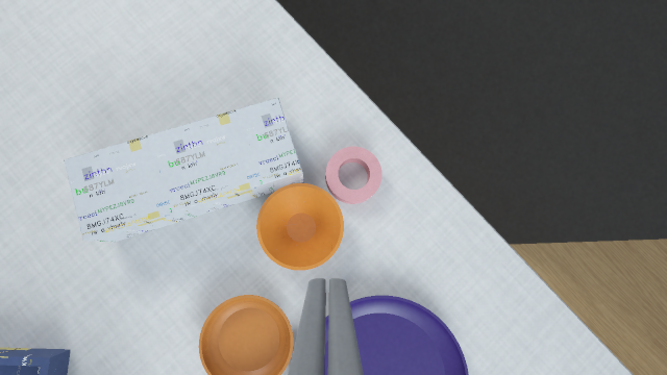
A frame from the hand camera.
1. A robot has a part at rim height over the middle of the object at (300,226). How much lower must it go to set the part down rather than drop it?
0.025 metres.
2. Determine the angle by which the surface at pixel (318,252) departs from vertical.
43 deg.
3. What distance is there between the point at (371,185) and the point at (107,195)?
0.238 metres.
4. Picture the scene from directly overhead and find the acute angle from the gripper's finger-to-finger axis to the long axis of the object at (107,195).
18 deg.
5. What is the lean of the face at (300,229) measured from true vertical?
90 deg.
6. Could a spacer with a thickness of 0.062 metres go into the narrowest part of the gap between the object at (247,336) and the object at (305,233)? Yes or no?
No.
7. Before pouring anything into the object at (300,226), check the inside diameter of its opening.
0.076 metres.
